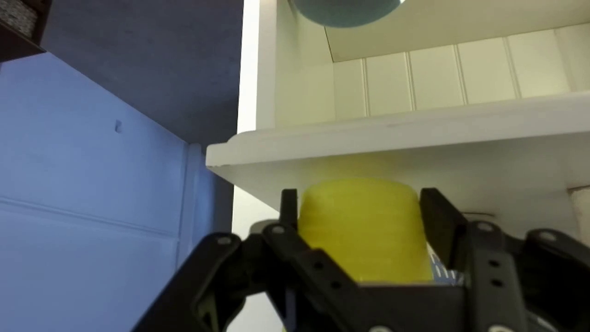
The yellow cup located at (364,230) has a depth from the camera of 14 cm.
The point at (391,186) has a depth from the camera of 16 cm.
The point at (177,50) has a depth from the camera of 230 cm.
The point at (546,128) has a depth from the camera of 12 cm.
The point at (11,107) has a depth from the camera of 206 cm.
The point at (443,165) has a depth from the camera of 15 cm.
